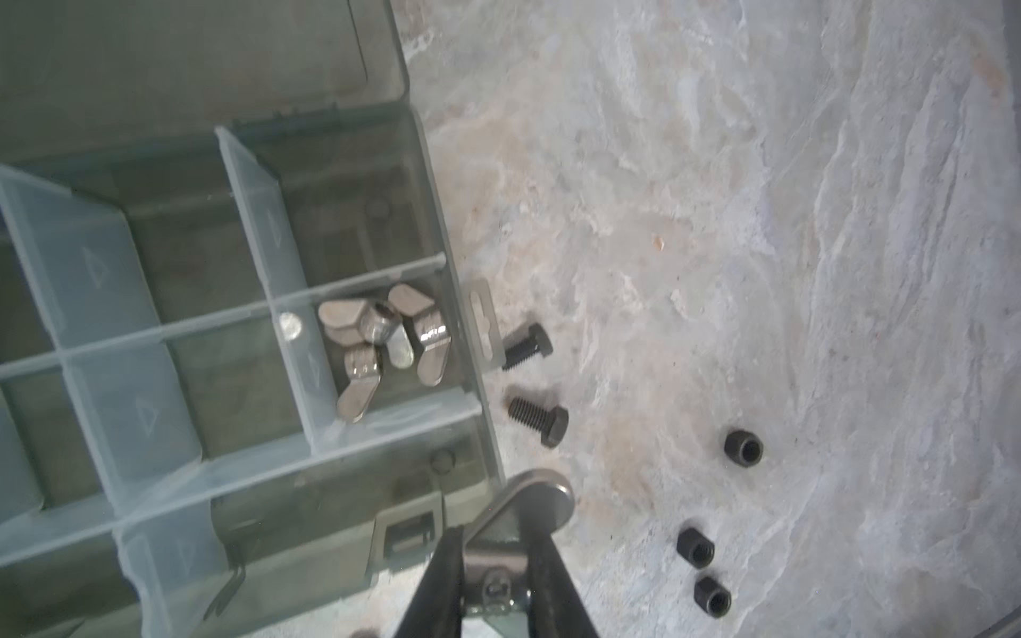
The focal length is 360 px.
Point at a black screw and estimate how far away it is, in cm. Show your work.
Position in the image: (547, 421)
Endpoints: (512, 418), (566, 429)
Size in pixels = sqrt((566 - 512)**2 + (429 - 418)**2) = 55 px
Physical size ~ 3.3 cm
Depth = focal length * physical size / size in pixels = 360 * 3.3 / 55 = 21.6 cm
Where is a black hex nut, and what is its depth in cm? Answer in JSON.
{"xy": [696, 548], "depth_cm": 25.4}
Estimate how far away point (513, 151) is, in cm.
21.5
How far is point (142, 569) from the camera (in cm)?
14.3
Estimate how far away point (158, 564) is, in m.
0.15
